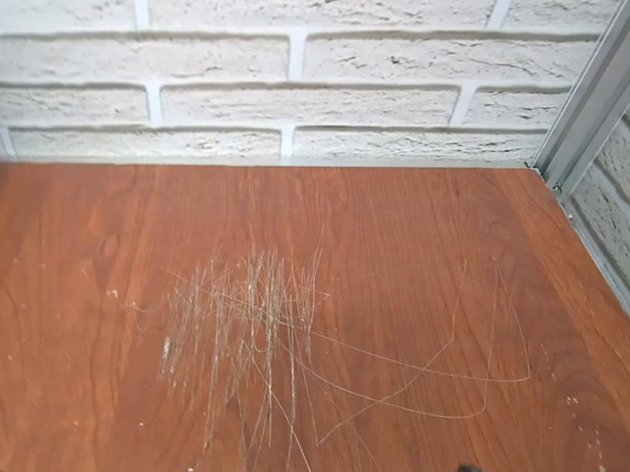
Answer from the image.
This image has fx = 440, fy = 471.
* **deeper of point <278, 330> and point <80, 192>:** point <80, 192>
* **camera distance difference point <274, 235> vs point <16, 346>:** 10.2 cm
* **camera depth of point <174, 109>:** 42.4 cm
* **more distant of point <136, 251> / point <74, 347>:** point <136, 251>
